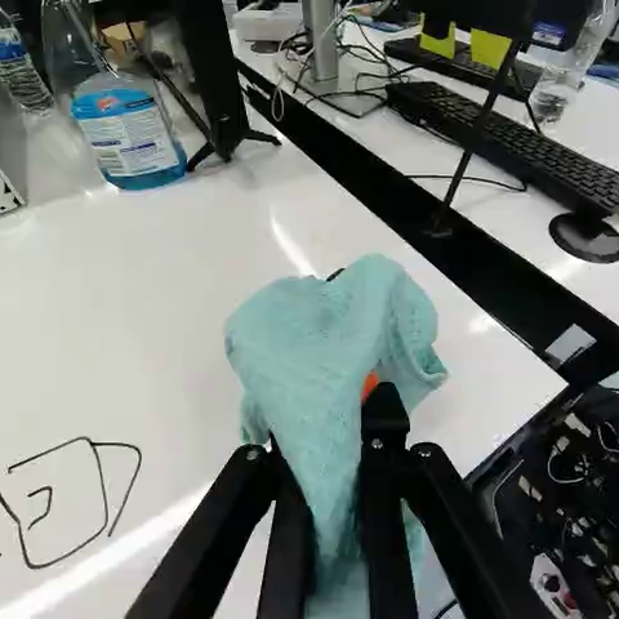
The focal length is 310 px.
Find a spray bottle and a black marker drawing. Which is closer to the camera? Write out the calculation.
Spray bottle: at (137, 136), depth ≈ 38.2 cm
Black marker drawing: at (103, 490), depth ≈ 22.9 cm
Compare the depths: 22.9 < 38.2
Closer to the camera: black marker drawing
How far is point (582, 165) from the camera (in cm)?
42.9
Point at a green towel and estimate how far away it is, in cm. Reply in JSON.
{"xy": [328, 341], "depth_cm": 14.4}
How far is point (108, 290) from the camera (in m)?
0.335
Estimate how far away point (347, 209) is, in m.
0.415
